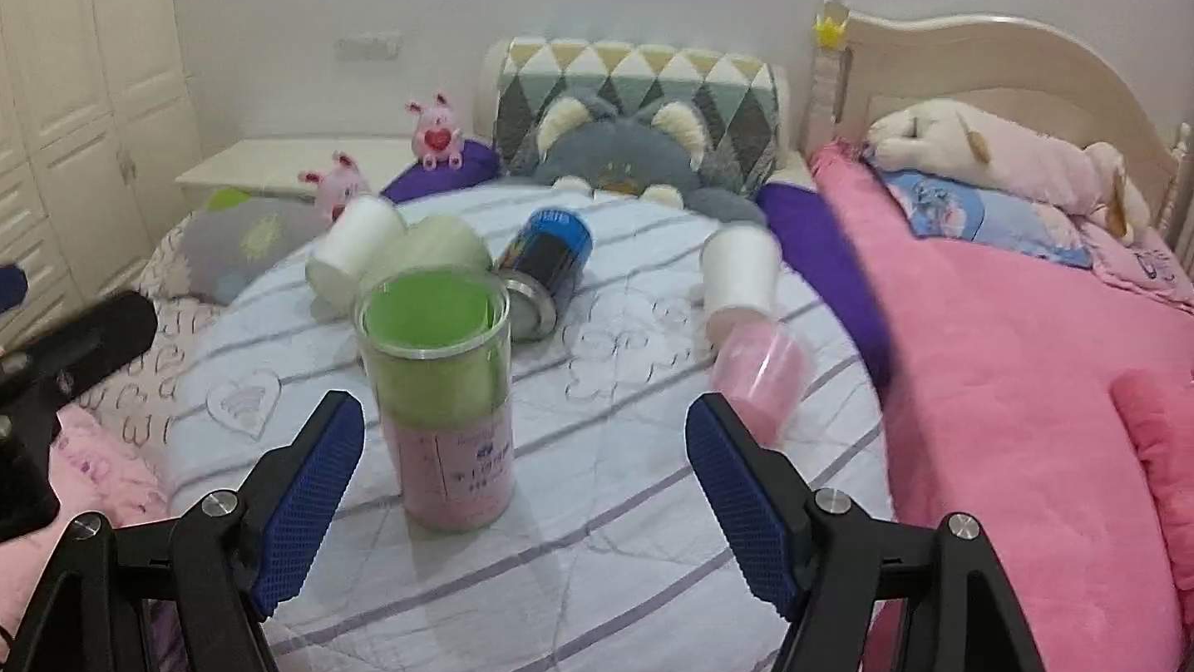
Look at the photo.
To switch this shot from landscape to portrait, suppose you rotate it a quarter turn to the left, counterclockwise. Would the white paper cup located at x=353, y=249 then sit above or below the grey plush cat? below
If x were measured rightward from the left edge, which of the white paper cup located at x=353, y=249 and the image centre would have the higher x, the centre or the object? the centre
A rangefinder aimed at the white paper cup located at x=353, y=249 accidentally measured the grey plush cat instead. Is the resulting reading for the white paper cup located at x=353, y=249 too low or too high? too high
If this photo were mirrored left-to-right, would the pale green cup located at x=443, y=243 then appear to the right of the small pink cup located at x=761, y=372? yes
